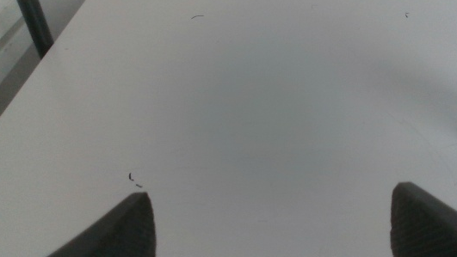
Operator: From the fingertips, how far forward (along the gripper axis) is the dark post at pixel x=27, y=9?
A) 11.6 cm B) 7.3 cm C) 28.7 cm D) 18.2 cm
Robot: C) 28.7 cm
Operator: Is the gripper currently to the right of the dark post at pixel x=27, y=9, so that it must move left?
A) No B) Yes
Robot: B) Yes
